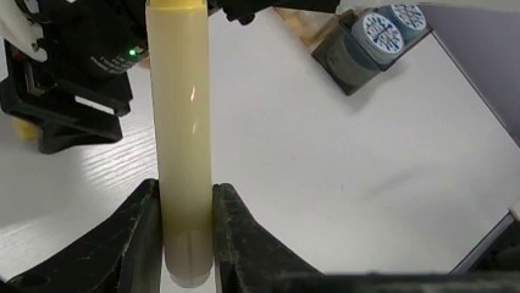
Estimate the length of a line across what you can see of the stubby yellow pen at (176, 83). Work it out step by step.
Physical size ≈ 1.3 cm
Edges: (152, 85), (209, 81)
Size in pixels = √((209 - 152)² + (85 - 81)²) = 57 px
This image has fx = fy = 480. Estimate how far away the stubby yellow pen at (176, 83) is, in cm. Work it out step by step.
Distance from the camera = focal length · physical size / size in pixels = 480 · 1.3 / 57 = 10.9 cm
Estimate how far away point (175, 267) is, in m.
0.12
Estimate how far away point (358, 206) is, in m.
0.51
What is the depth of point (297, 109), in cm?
54.1
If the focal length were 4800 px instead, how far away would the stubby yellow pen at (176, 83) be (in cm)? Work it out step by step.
Distance from the camera = focal length · physical size / size in pixels = 4800 · 1.3 / 57 = 109.5 cm
